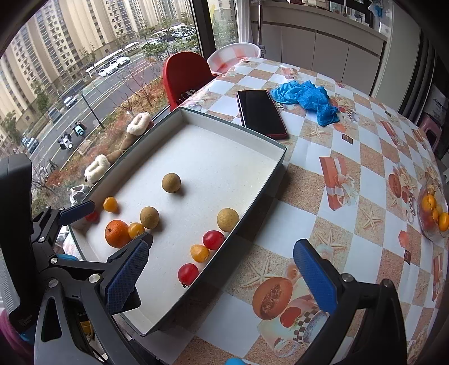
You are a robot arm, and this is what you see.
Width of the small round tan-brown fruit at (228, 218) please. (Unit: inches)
It's about 0.9 inches across.
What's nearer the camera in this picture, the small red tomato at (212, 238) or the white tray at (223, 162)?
The small red tomato, it seems.
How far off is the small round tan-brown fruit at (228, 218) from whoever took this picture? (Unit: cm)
18.6 centimetres from the camera.
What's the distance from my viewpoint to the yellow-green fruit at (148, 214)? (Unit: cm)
Roughly 19.8 centimetres from the viewpoint.
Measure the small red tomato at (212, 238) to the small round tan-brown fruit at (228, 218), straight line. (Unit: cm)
The distance is about 2.8 centimetres.
